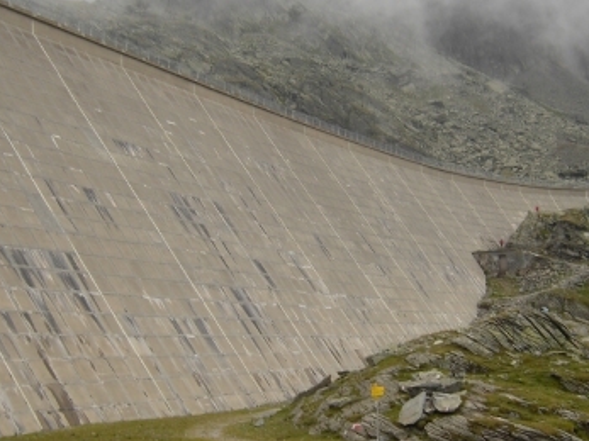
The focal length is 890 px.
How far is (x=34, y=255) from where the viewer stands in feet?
114

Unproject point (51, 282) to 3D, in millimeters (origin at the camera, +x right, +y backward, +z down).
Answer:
(-9193, -34322, 2353)

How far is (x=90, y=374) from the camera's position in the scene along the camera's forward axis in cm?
3256

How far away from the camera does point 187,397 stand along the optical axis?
36.0 metres

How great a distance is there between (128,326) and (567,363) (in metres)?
18.9

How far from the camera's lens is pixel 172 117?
54188 millimetres

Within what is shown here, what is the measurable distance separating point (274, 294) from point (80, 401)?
58.6 ft

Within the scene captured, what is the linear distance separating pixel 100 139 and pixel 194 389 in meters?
15.1

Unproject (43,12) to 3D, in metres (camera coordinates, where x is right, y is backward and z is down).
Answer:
(-14.36, -51.97, -11.90)

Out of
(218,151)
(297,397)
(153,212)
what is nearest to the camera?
(297,397)

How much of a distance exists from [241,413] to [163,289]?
690cm

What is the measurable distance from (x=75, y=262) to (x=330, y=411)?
39.6ft

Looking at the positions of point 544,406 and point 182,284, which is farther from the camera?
point 182,284

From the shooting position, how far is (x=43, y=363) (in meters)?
30.9

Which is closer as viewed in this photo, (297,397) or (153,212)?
(297,397)

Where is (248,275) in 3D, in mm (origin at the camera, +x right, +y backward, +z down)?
(-2391, -46987, 2893)

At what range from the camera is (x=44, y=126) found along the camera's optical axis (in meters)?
42.1

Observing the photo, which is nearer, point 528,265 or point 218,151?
point 218,151

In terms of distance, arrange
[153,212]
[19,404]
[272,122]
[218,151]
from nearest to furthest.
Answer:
[19,404], [153,212], [218,151], [272,122]

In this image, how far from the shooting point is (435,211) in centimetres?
7944

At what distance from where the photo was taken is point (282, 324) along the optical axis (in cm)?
4608

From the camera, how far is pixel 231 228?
162 feet

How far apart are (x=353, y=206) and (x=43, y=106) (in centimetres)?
2876
